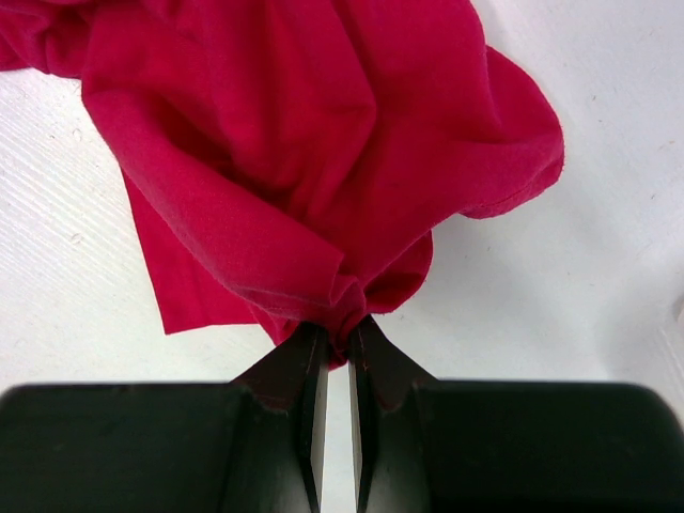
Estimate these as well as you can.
Question: At what distance from the camera does the point at <662, 51> appear?
Answer: The camera is 165mm from the point at <662, 51>.

Question: Looking at this photo, what's the depth of the point at <651, 268>?
Answer: Roughly 214mm.

Question: Which is further off, the point at <35, 100> or the point at <165, 246>?
Answer: The point at <165, 246>, I'd say.

Question: Between the point at <141, 351> and the point at <651, 268>, how far is it?
Answer: The distance is about 272mm.

Question: Figure out whether the point at <141, 351> or the point at <416, 76> is nearer the camera.
Answer: The point at <416, 76> is closer to the camera.

